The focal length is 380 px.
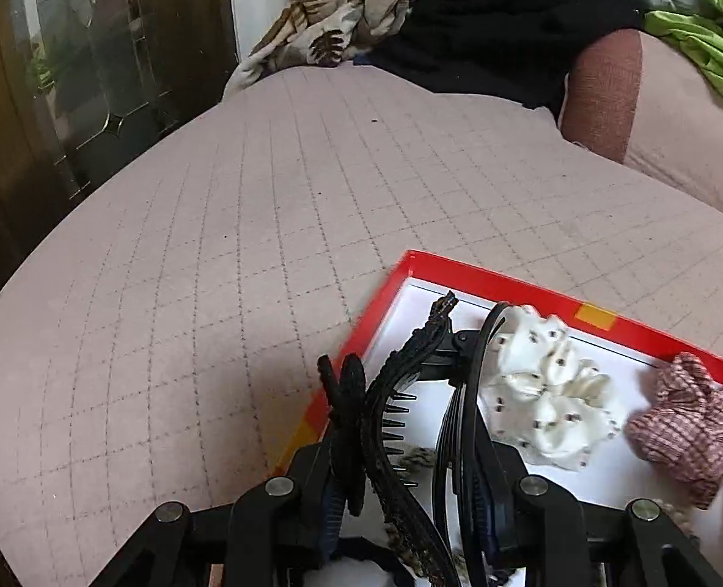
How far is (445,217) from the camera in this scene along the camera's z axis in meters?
0.300

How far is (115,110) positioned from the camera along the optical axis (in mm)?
645

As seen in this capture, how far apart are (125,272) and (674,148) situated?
675mm

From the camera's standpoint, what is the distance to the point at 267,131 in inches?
17.22

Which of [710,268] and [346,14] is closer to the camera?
[710,268]

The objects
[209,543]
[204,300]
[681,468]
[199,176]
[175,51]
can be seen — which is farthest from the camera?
[175,51]

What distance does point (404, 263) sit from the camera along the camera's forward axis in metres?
0.224

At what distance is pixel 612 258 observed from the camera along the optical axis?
0.879ft

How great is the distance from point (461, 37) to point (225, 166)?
400 mm

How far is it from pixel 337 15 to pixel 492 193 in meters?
0.461

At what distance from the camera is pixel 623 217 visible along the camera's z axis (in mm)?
310

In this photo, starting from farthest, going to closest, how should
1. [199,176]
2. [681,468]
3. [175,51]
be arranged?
[175,51]
[199,176]
[681,468]

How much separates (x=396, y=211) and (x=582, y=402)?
21.5 centimetres

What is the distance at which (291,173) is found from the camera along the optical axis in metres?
0.362

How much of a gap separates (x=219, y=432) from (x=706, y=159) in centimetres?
64.8

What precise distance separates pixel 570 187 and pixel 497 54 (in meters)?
0.283

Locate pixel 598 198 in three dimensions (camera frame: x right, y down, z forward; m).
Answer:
(0.246, -0.105, 0.331)

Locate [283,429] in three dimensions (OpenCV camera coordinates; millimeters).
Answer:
(-41, 69, 183)

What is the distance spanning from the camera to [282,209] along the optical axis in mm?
319

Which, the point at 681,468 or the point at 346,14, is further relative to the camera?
the point at 346,14

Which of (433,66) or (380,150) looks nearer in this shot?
(380,150)

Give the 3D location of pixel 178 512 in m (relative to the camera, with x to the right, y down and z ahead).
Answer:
(-0.044, 0.048, 0.068)

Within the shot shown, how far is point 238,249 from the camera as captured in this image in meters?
0.286
